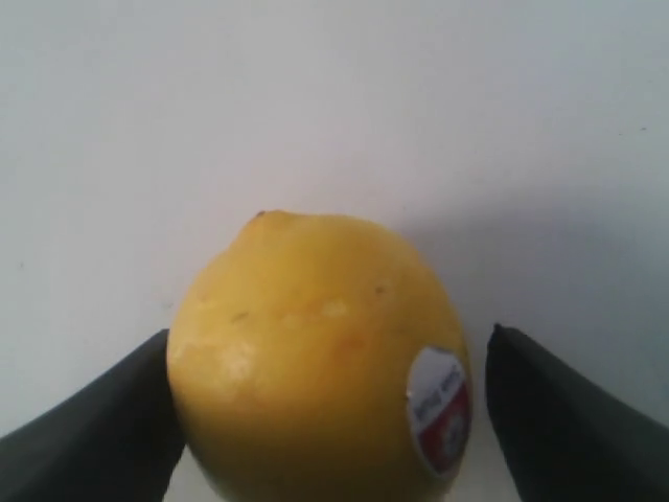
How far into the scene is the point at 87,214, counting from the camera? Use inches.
5.5 inches
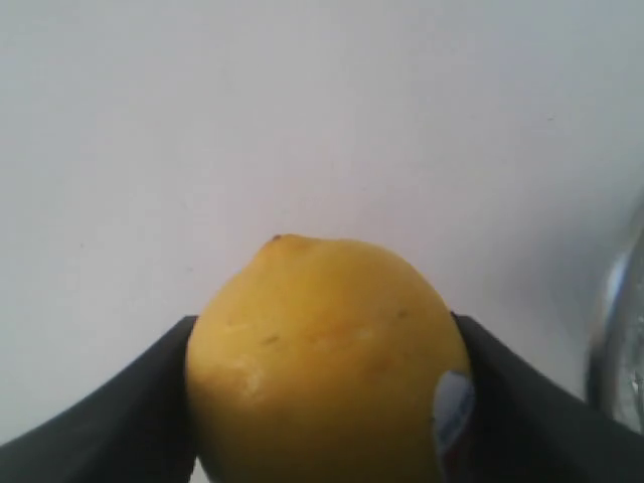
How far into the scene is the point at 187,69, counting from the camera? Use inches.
7.4 inches
